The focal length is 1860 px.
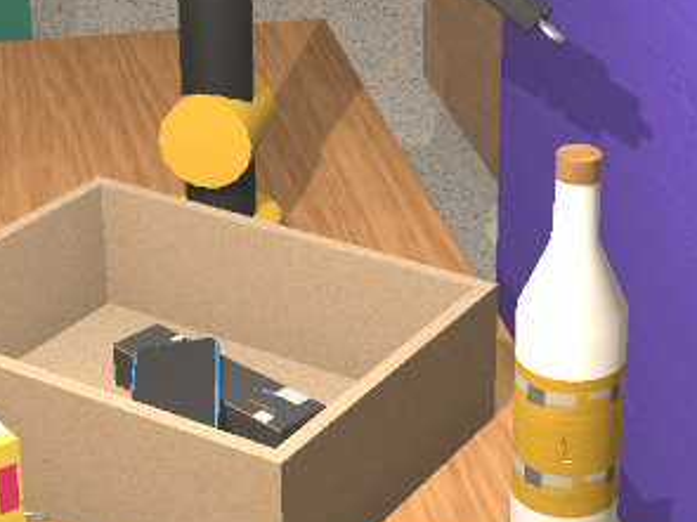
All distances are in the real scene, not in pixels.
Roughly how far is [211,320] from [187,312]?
2.6 cm

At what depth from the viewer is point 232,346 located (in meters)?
1.607

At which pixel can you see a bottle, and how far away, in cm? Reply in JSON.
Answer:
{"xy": [570, 381], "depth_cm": 125.7}

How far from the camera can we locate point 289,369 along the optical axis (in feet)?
5.149

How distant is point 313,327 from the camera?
155.6 centimetres

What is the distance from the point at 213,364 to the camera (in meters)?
1.472

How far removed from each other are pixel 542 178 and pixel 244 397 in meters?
0.970

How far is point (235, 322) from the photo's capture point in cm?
160.3

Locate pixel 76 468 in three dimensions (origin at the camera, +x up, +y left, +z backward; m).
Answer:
(-0.148, 0.194, -1.340)

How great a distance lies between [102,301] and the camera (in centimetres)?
167.2

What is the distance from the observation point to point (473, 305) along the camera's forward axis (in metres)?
1.422

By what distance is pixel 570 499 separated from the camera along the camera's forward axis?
1.299 metres

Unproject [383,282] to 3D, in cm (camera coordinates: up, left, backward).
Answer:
(-1.7, -2.8, -149.5)

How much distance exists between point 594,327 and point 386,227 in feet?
1.960
